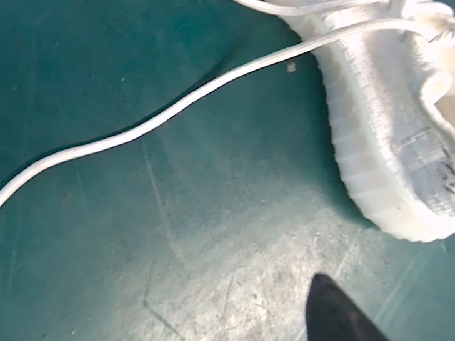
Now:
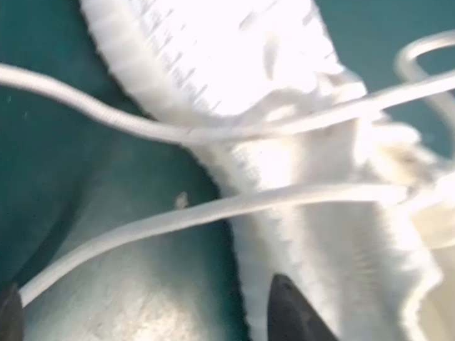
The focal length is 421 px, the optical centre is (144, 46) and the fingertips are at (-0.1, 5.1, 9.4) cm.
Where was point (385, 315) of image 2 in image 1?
[417, 109]
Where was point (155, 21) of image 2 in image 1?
out of view
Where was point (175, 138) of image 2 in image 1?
[289, 13]
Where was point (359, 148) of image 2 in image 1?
[406, 11]
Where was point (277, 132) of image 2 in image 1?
[354, 3]
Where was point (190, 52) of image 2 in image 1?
out of view
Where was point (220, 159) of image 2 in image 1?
[317, 28]
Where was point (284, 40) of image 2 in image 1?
out of view
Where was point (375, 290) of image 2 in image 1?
[412, 94]
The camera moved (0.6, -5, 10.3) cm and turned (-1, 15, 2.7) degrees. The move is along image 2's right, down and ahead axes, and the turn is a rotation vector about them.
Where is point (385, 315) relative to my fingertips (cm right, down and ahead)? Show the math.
In image 1: (417, 109)
Lens distortion: small
Corrected for the turn = (417, 109) rotated by (1, -15, -2.7) degrees = (282, 86)
Disparity in y = 86 − 315 = -229 px
Pixels from centre = 86 − 46 = 40 px
Depth = (focal length × move down − pixels from centre × move ahead) / disparity = (421 × (-5) − 40 × 10.3) / (-229) = (-2105 − 412) / (-229) = -2517 / (-229) = 11.0 cm
Right of the camera ≈ 6.3 cm
Down from the camera ≈ 6.6 cm
Offset = (right, down, depth) − fingertips = (6.3, 6.6, 11.0) − (-0.1, 5.1, 9.4) = (6.4, 1.5, 1.6) cm
Is that point where the fingertips would close? no
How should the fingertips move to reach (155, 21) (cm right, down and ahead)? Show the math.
In image 1: out of view, so can't triangulate
Depth by eye ≈ 13.0 cm
Right of the camera = (x − centre x) × depth / focal length = (155 − 144) × 13.0 / 421 = 0.3 cm
Down from the camera = (y − centre y) × depth / focal length = (21 − 46) × 13.0 / 421 = -0.8 cm
Offset = (right, down, depth) − fingertips = (0.3, -0.8, 13.0) − (-0.1, 5.1, 9.4) = (0.4, -5.9, 3.6) cm
Is that point where the fingertips would close? no
